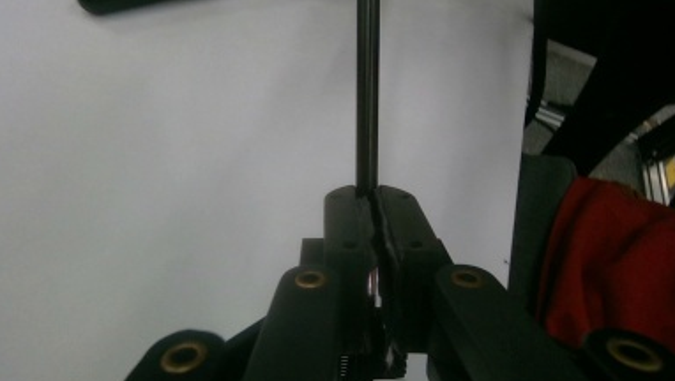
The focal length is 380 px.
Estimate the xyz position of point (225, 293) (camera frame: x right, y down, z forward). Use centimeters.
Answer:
(-4.8, 4.4, 16.3)

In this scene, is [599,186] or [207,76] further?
[599,186]

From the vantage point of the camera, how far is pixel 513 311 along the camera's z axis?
0.062 metres

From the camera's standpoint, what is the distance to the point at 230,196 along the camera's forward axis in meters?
0.186

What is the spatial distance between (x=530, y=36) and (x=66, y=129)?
0.330m

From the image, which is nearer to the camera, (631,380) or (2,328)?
(631,380)

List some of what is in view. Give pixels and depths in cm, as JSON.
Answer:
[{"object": "rod", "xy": [366, 89], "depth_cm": 8.3}]

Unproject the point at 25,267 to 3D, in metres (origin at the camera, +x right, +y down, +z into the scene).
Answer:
(-0.126, 0.031, 0.151)

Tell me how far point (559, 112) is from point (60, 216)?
1451 mm

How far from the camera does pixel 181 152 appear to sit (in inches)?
7.54

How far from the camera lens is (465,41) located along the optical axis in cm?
28.9

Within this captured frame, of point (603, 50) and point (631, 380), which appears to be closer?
point (631, 380)

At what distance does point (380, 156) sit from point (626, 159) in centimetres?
152.3

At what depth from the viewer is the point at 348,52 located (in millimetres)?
256

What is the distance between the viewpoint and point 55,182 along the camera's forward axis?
0.558 feet

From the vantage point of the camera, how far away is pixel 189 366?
0.179 ft

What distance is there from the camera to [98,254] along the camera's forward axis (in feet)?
0.522

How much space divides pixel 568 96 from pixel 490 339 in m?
1.577
